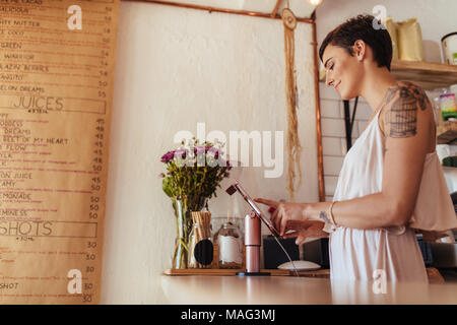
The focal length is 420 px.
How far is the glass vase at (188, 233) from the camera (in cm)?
170.1
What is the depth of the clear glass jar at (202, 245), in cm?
160.2
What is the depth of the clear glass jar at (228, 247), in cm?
164.4
